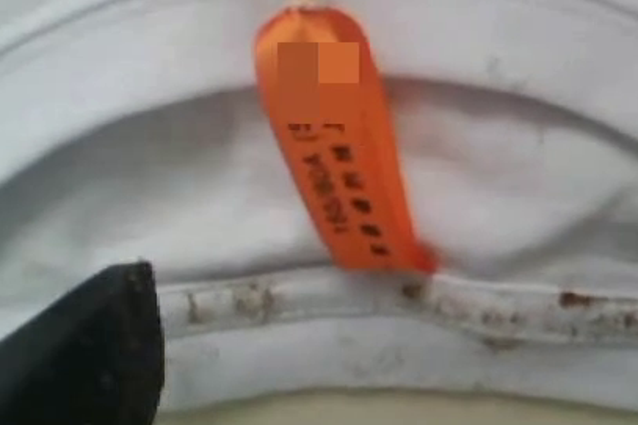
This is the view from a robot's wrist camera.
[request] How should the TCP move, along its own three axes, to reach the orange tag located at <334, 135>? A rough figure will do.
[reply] 1 cm left, 3 cm up and 0 cm forward.
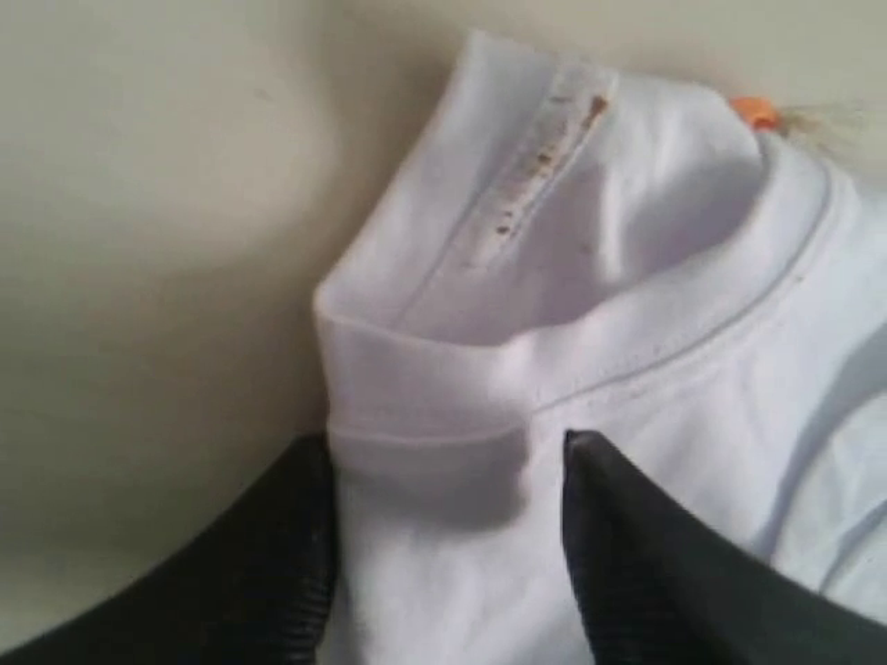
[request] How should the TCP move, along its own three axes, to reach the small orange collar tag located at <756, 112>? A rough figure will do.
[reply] 7 cm right, 6 cm up and 6 cm forward.
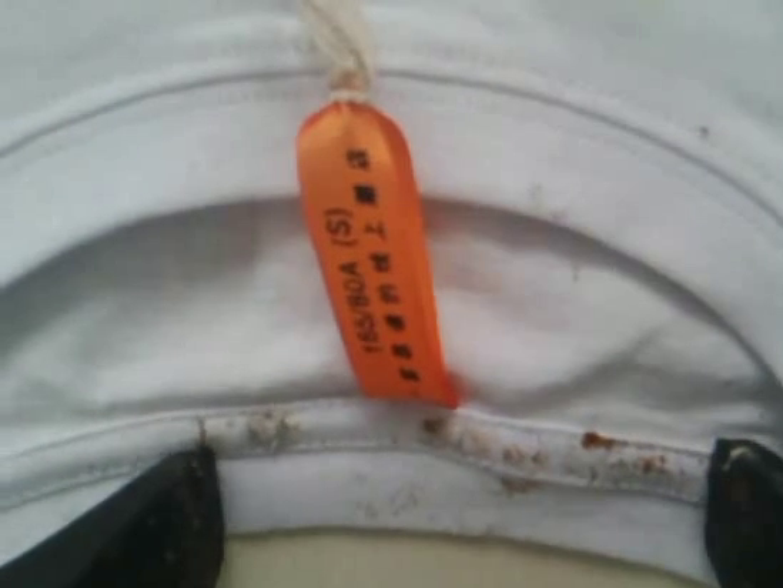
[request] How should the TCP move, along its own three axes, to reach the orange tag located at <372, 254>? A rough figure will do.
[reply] 1 cm left, 4 cm up and 1 cm back.
